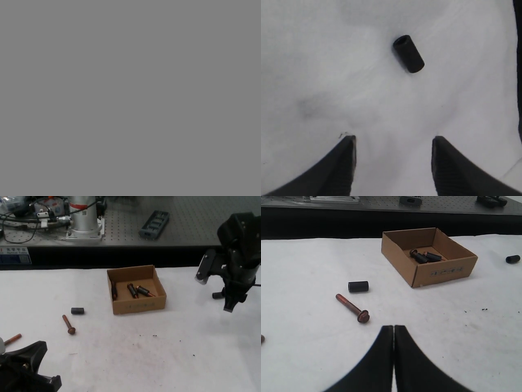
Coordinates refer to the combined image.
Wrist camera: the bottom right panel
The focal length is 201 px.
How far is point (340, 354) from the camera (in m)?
0.250
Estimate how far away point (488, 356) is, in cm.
27.8
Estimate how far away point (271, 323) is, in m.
0.273
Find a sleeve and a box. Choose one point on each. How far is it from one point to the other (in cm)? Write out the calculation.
Sleeve: pixel (358, 286), depth ~ 34.0 cm
Box: pixel (446, 271), depth ~ 39.3 cm
Gap across the image ~ 16.6 cm
Depth gap = 39.3 - 34.0 = 5.3 cm
Straight-line distance = sqrt(gap across the image**2 + depth gap**2) = sqrt(16.6**2 + 5.3**2) = 17.4 cm
